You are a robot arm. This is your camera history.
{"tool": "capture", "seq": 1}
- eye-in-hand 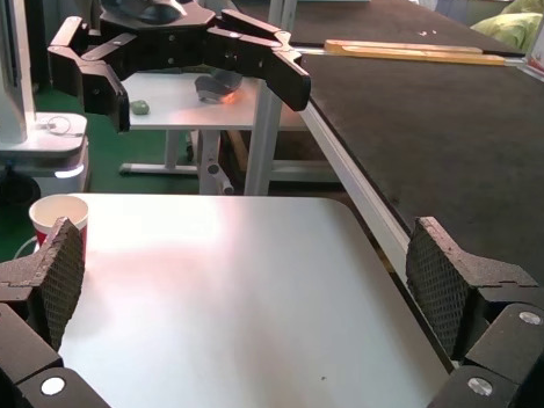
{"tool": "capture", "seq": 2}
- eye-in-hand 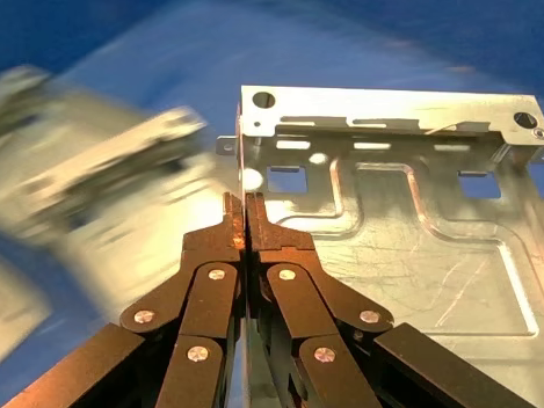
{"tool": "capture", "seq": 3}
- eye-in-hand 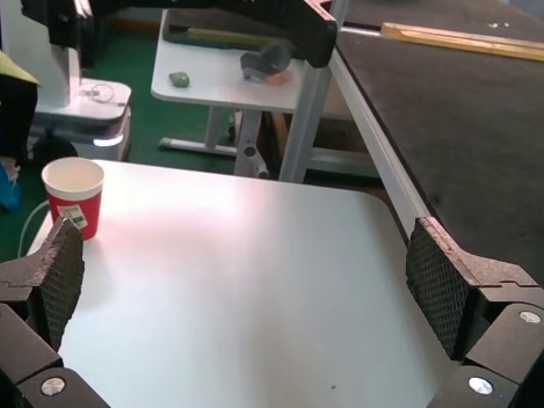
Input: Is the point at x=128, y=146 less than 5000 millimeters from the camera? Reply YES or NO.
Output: YES.
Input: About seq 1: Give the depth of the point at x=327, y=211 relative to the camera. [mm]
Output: 1005 millimeters.
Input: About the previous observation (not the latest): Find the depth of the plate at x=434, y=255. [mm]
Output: 182 millimeters.
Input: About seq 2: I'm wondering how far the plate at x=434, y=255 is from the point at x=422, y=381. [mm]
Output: 101 millimeters.
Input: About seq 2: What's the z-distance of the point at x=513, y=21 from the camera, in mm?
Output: 317 millimeters.
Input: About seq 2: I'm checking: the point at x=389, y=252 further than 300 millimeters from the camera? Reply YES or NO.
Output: NO.
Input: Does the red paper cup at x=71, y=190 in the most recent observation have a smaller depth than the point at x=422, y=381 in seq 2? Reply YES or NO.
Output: NO.
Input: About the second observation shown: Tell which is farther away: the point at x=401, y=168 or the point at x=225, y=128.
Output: The point at x=225, y=128.
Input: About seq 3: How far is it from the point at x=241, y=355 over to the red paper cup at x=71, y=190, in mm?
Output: 330 millimeters.
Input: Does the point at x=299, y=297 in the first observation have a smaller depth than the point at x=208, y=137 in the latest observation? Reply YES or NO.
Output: YES.
